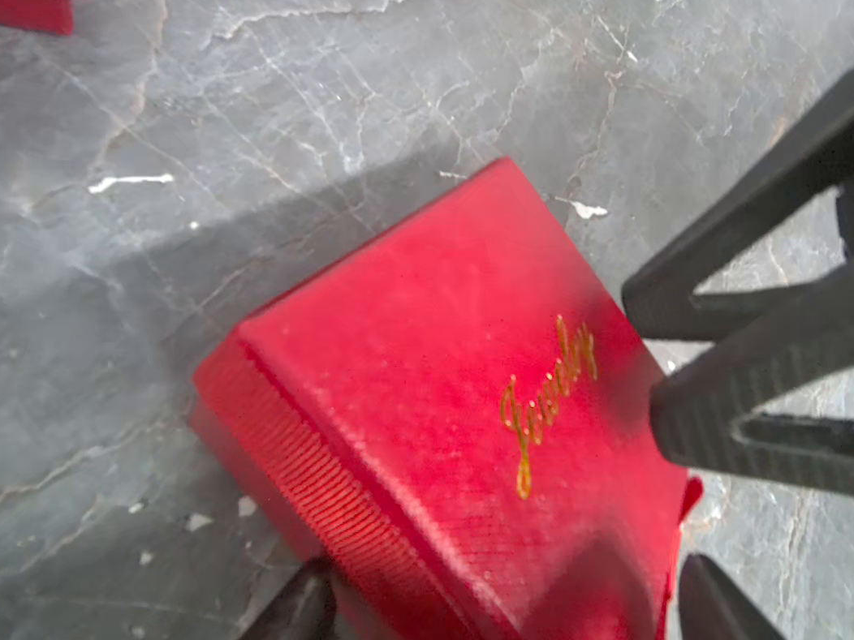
Prompt: In the photo, does the red box at <421, 410> appear to the left of the hand?
1. Yes
2. No
Response: 1

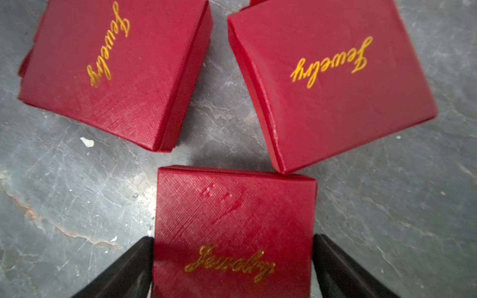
Prompt: In the photo, does the square red box at <327, 59> appear to the left of the hand?
1. No
2. Yes
Response: 1

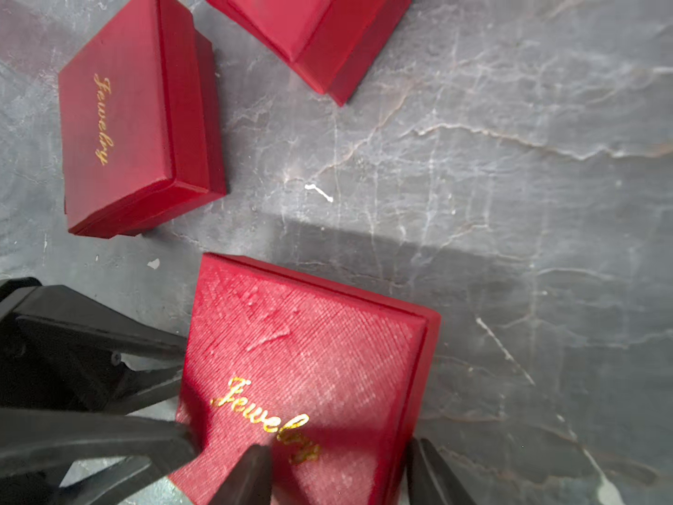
Prompt: In the photo, does the small red box at <138, 94> appear to the left of the hand?
1. No
2. Yes
Response: 2

